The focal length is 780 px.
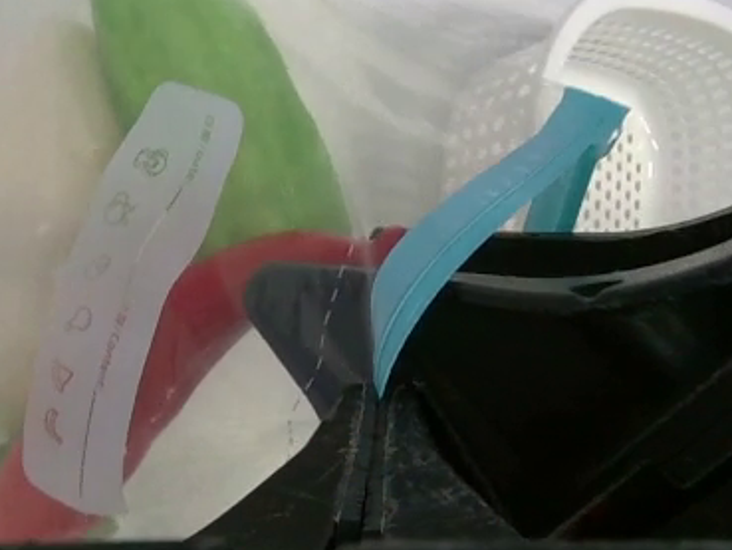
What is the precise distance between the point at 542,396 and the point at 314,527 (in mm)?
64

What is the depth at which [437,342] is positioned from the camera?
0.14m

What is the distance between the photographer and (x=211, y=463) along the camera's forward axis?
0.33 meters

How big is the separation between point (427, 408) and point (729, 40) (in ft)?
1.18

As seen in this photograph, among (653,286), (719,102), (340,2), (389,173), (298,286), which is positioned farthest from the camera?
(719,102)

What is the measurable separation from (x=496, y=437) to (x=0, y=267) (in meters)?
0.21

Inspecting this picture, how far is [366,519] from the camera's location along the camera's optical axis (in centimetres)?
8.5

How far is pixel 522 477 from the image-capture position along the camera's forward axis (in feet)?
0.44

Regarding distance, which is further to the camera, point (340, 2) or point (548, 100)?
point (340, 2)

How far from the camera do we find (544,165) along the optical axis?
0.16 m

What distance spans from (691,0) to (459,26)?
0.371 feet

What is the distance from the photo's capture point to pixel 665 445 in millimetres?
117

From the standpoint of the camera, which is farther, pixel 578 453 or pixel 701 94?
pixel 701 94

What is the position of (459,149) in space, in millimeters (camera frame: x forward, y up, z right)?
(374, 59, 45)

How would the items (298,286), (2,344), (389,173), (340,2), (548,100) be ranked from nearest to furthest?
(298,286), (2,344), (548,100), (340,2), (389,173)

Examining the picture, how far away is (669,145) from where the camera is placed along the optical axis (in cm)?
49.5

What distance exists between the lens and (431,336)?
0.14 meters

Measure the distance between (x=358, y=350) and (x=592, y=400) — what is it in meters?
0.04

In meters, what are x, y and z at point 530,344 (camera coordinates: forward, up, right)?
(0.134, -0.012, 0.029)

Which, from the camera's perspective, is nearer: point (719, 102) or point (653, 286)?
point (653, 286)

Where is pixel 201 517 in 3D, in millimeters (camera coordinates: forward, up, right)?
(324, -102, -69)

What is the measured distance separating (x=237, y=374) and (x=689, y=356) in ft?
0.79

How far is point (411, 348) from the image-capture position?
0.15m
